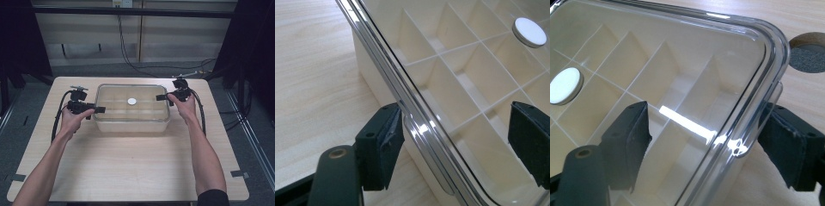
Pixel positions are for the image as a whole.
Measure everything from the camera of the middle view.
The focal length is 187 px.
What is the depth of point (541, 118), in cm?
7.9
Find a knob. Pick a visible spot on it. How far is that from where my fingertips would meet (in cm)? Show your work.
Where the fingertips would meet: pixel (454, 115), depth: about 11.4 cm
Knob: pixel (529, 31), depth: about 17.5 cm
Forward = object depth - fingertip depth = 17.5 - 11.4 = 6.1 cm
Right of the fingertips: about 7.7 cm
Down from the fingertips: about -7.5 cm
Total distance = sqrt(forward^2 + right^2 + down^2) = sqrt(6.1^2 + 7.7^2 + (-7.5)^2) = 12.4 cm
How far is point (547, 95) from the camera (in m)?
0.218
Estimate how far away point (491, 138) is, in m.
0.154
